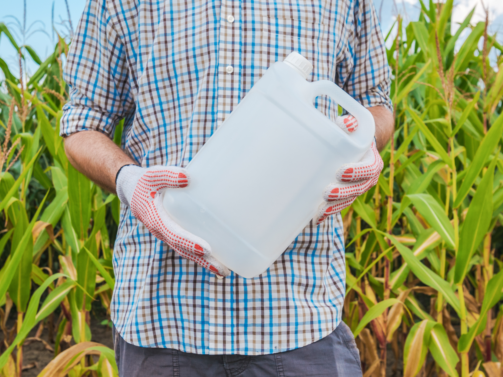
Q1. How wide must the gripper open to fit around the work glove @ (155, 215) (inches)?
A1. Best guess: 3.5in.

Q2. Looking at the white plastic jug @ (268, 167), how wide is it (inches)?
A2. That'd be about 7.6in.

Q3. How long is the work glove @ (155, 215), as best you can tell (inches)?
A3. 8.6in, roughly.

Q4. Which measures more along its longest side: the jug handle @ (349, 107) or the white plastic jug @ (268, 167)?
A4. I'd go with the white plastic jug.

